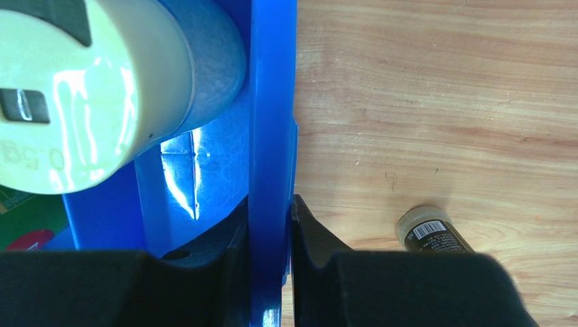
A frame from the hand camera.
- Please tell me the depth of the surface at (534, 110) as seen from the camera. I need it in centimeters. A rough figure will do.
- ~18 centimeters
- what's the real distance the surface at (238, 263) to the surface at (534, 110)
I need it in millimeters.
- ~209 millimeters
